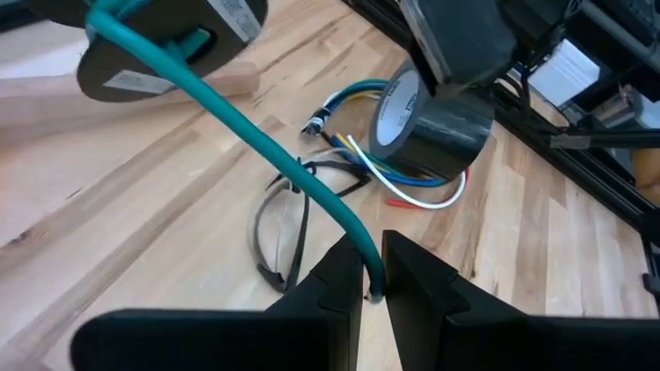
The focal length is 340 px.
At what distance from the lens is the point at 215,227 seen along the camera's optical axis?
0.808ft

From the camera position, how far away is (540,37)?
40.6 centimetres

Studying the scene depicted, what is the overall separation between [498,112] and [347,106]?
0.889ft

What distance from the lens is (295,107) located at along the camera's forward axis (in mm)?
345

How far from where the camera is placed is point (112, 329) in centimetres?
3.4

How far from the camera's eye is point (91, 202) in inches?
8.65

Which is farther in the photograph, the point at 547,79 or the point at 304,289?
the point at 547,79

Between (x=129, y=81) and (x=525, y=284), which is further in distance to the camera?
(x=525, y=284)

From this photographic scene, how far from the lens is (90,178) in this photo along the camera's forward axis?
0.227 m

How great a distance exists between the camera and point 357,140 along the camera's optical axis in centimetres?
35.9

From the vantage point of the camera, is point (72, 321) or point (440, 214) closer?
point (72, 321)

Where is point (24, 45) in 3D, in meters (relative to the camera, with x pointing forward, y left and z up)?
(0.254, 0.237, 0.110)

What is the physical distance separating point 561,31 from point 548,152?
17.8 centimetres

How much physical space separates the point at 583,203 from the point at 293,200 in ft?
1.534

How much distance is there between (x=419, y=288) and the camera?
0.067 metres

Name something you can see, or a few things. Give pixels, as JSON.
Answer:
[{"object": "teal-green cord", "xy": [248, 134]}]

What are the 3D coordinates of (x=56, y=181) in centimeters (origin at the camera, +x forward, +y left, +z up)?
(21.7, 18.2, 0.5)

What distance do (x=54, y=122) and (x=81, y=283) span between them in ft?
0.366
